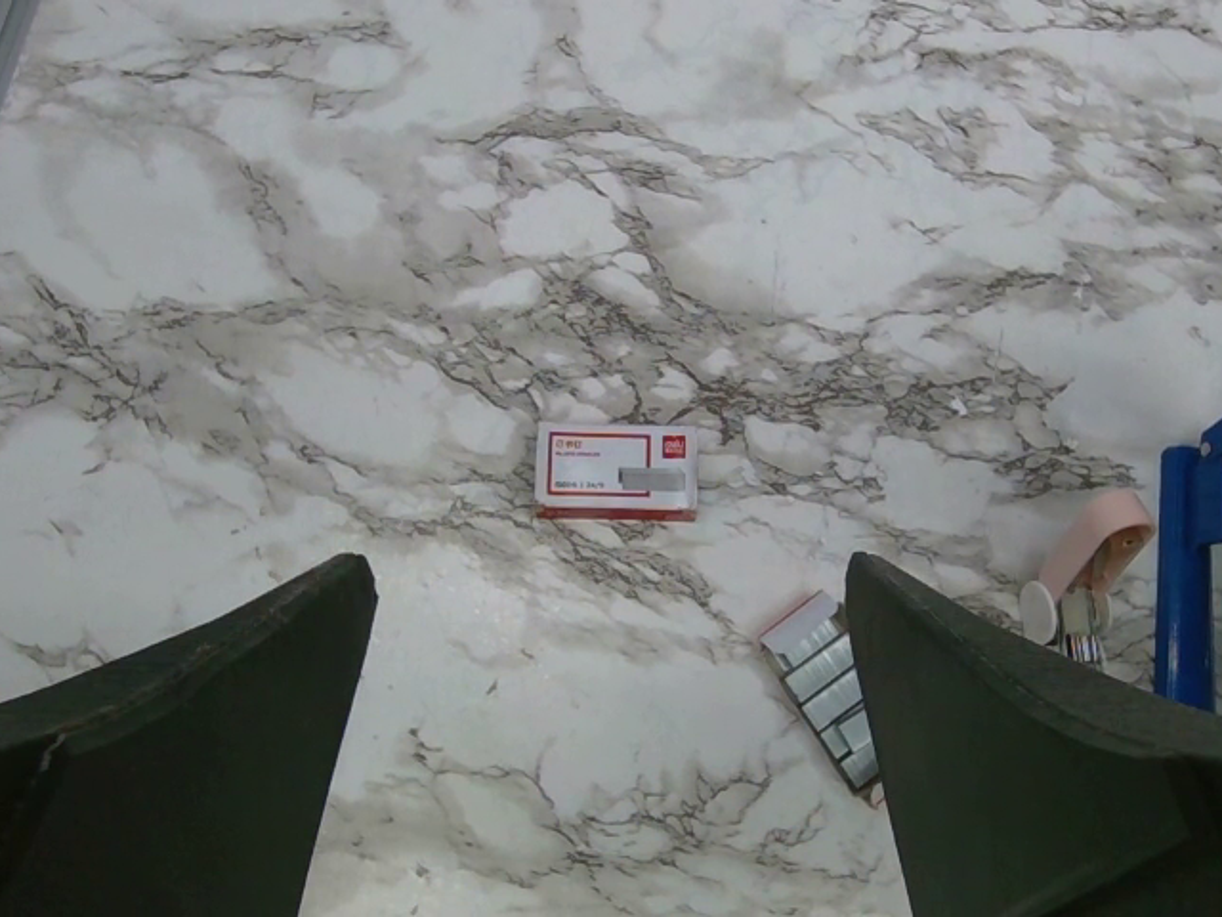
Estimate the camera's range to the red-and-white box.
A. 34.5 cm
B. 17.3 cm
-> A
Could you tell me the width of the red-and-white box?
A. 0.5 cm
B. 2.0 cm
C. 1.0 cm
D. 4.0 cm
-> D
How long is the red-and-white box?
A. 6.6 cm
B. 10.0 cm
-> A
